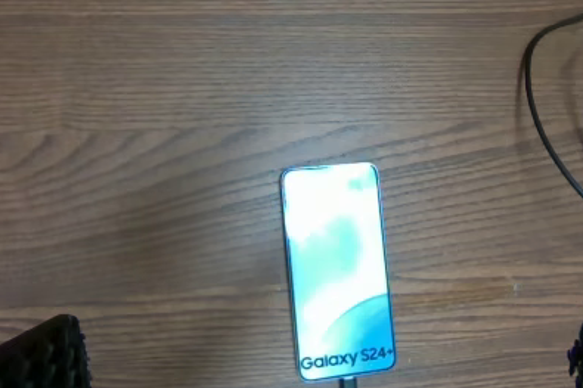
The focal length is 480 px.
the phone - width (centimetres) = 7.3
the phone len (centimetres) = 15.6
